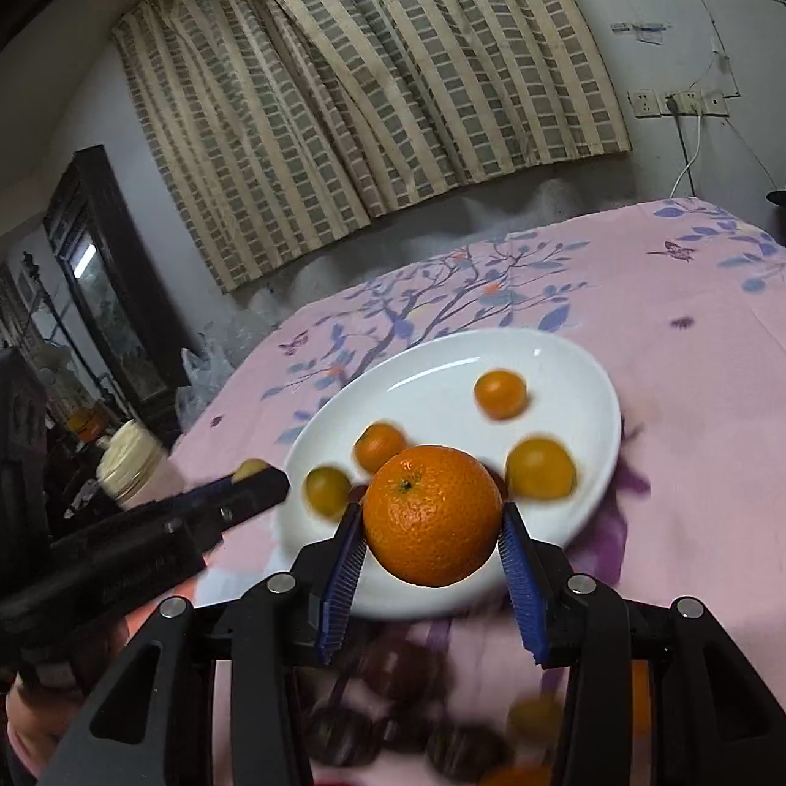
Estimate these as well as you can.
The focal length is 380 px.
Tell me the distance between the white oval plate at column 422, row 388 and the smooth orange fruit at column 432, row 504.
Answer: About 247 mm
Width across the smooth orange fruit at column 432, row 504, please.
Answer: About 42 mm
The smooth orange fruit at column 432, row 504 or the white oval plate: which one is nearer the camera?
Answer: The smooth orange fruit
